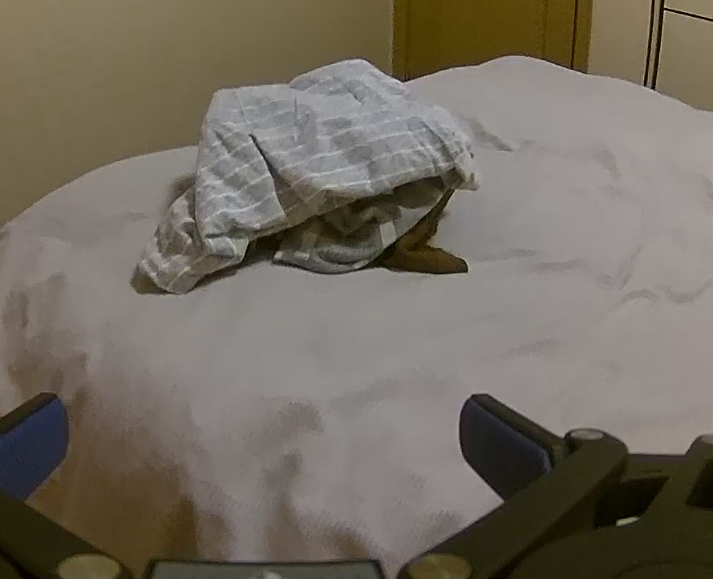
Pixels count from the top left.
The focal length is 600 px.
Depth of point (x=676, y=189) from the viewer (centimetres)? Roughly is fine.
76 cm
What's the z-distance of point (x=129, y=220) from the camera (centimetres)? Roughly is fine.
57 cm
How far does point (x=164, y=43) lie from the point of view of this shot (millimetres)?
1635 mm
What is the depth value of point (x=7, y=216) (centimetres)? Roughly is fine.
138 cm
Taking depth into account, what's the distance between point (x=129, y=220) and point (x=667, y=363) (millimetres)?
518 mm
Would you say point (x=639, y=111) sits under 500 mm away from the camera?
no
